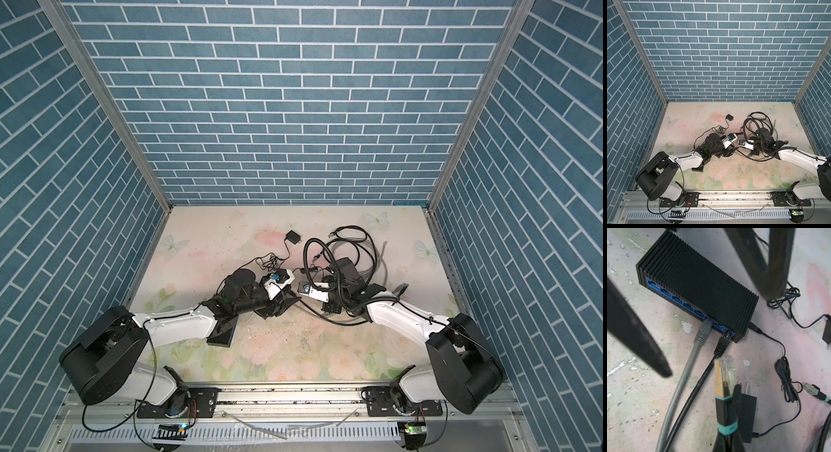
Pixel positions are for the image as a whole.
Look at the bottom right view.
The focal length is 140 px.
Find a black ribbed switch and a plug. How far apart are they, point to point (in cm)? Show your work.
Black ribbed switch: pixel (696, 282), depth ~ 17.2 cm
Plug: pixel (724, 378), depth ~ 8.1 cm
Offset in the image plane ~ 10.5 cm
Depth offset = 17.2 - 8.1 = 9.1 cm
Total distance = sqrt(offset in the image plane**2 + depth offset**2) = sqrt(10.5**2 + 9.1**2) = 13.9 cm
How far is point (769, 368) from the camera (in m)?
0.219
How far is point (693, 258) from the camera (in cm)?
17.6
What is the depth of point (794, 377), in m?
0.235
